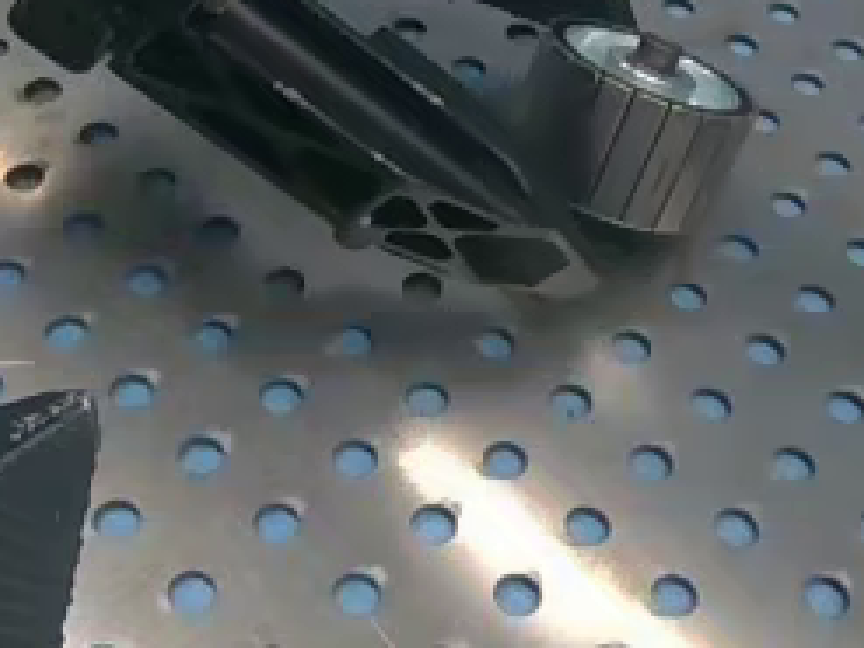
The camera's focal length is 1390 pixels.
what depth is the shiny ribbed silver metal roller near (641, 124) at 219mm, roughly.
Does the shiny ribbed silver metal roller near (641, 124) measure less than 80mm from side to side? yep
